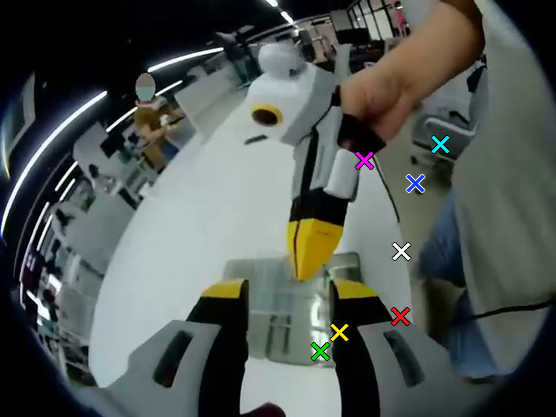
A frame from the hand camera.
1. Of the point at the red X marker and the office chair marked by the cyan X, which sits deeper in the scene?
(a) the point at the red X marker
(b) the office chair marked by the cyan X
(b) the office chair marked by the cyan X
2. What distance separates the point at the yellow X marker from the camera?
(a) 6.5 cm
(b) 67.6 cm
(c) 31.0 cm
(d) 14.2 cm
(a) 6.5 cm
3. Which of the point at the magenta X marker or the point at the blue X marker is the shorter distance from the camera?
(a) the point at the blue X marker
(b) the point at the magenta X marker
(b) the point at the magenta X marker
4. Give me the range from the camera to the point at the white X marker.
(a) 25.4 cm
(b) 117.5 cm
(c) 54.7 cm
(a) 25.4 cm
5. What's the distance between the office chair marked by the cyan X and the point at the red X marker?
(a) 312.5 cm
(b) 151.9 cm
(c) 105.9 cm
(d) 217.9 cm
(c) 105.9 cm
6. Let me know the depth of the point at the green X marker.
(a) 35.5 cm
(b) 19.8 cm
(b) 19.8 cm
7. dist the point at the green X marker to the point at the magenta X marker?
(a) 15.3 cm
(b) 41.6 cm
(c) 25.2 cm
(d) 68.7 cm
(b) 41.6 cm
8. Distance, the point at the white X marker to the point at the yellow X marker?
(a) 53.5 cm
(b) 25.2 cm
(b) 25.2 cm
